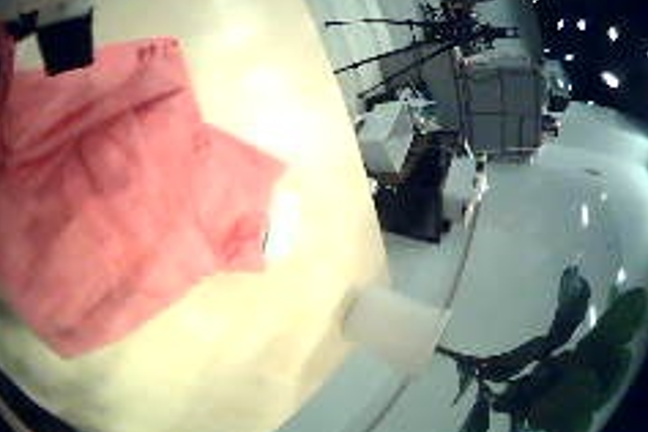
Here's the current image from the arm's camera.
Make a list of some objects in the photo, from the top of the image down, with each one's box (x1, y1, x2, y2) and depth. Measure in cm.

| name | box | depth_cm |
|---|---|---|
| white box | [358, 101, 413, 175] | 111.1 |
| white box | [443, 159, 478, 221] | 91.4 |

